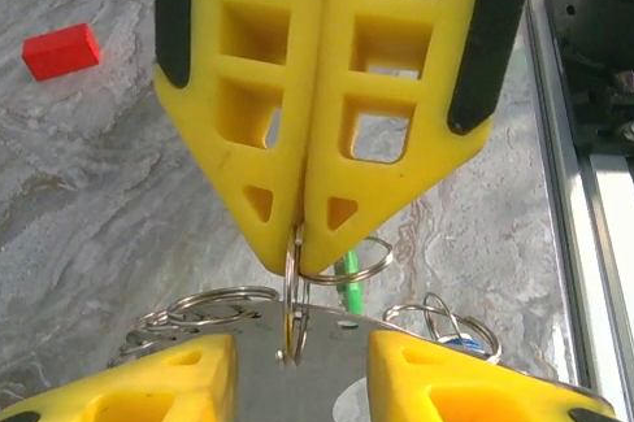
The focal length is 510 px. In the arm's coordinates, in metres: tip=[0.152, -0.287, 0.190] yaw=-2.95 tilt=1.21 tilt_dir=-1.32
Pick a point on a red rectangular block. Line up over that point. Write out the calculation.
Red rectangular block: pixel (59, 52)
Going straight down, the gripper lands: below the image
Error right in the image ≈ -0.238 m
Error up in the image ≈ 0.350 m
Image right, in the arm's axes = (cos(yaw), sin(yaw)) = (cos(-2.95), sin(-2.95)) = (-0.982, -0.190)
Image up, in the arm's axes = (-sin(yaw), cos(yaw)) = (0.190, -0.982)
Move = error right · image right + error up · image up = -0.238 · (-0.982, -0.190) + 0.350 · (0.190, -0.982) = (0.300, -0.298) m
Target = tip + move = (0.152, -0.287) + (0.300, -0.298) = (0.452, -0.585) m
Length of the move = √(0.300² + (-0.298)²) = 0.423 m
Lined up before moving (within 0.02 m)? 0.423 ≥ 0.02, so no
